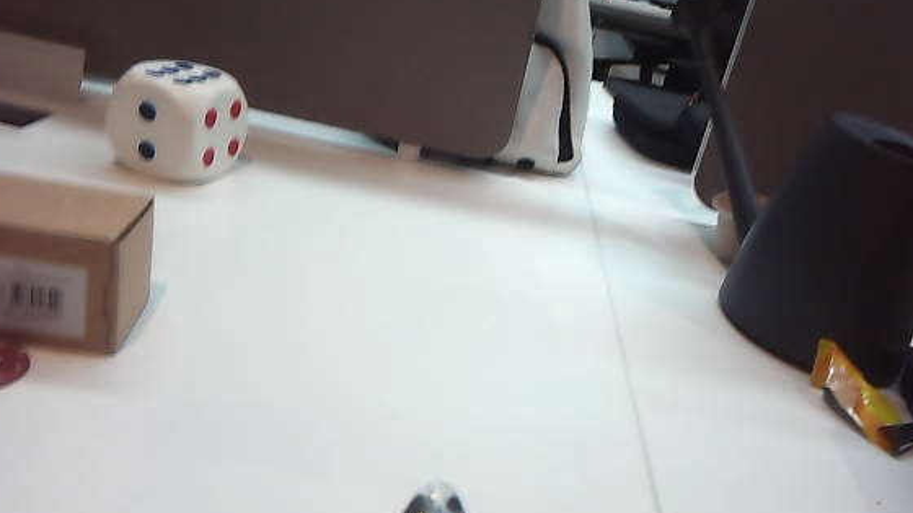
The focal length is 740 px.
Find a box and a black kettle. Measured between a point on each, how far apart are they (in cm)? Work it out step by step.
Box: pixel (57, 263), depth ≈ 37.2 cm
Black kettle: pixel (848, 253), depth ≈ 52.9 cm
Gap across the image ≈ 46.7 cm
Depth gap = 52.9 − 37.2 = 15.7 cm
Distance = √(gap across the image² + depth gap²) = √(46.7² + 15.7²) = 49.3 cm
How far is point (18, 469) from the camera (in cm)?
31.4
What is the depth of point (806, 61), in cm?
72.5
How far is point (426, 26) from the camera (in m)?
0.723
